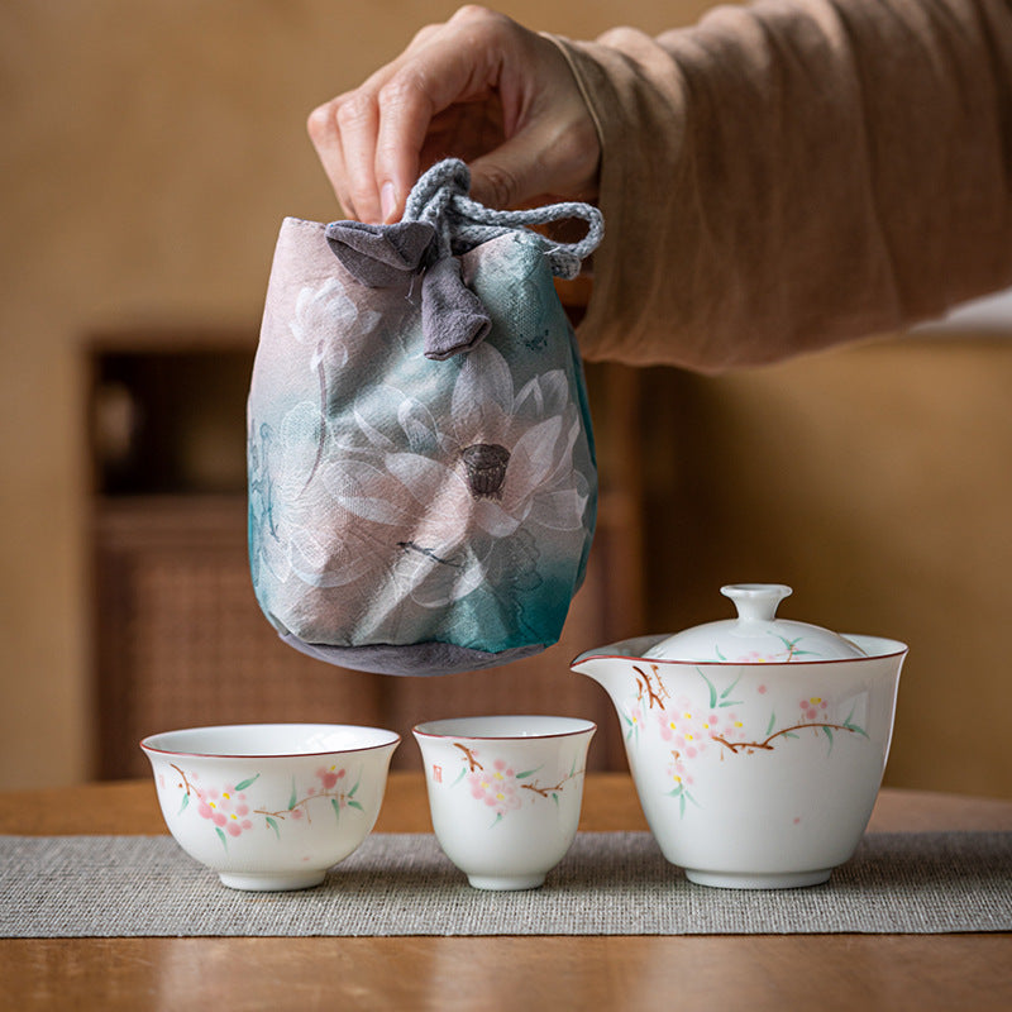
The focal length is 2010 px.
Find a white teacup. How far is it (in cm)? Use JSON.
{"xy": [270, 797], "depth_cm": 65.6}
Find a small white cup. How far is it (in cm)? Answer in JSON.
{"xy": [505, 793], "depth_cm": 66.2}
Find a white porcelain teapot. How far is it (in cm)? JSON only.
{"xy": [754, 740], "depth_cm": 66.0}
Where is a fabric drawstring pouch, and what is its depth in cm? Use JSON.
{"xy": [423, 437], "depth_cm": 62.7}
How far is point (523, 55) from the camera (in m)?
0.747
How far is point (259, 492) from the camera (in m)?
0.651
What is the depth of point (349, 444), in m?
0.629
